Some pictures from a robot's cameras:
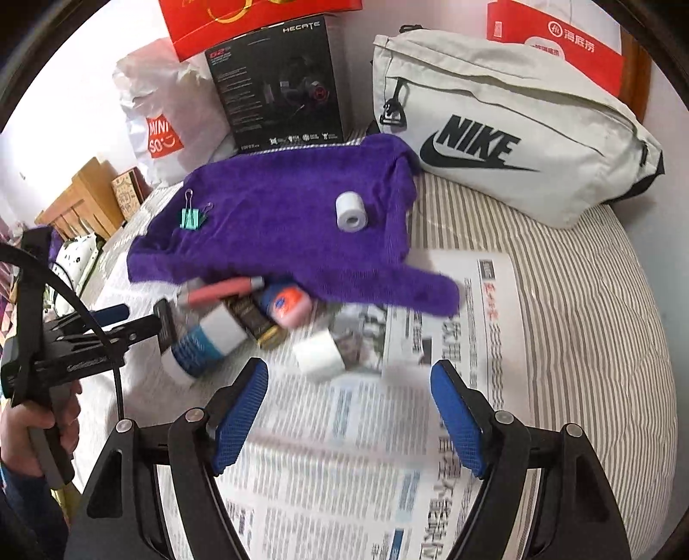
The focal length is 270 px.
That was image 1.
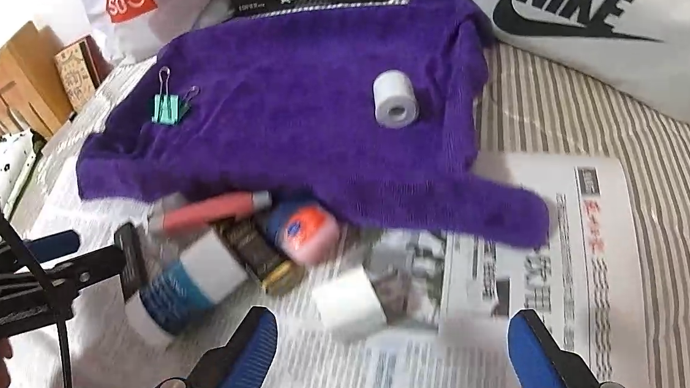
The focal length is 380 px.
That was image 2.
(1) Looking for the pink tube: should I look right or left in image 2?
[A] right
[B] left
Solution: B
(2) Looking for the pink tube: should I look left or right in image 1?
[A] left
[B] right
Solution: A
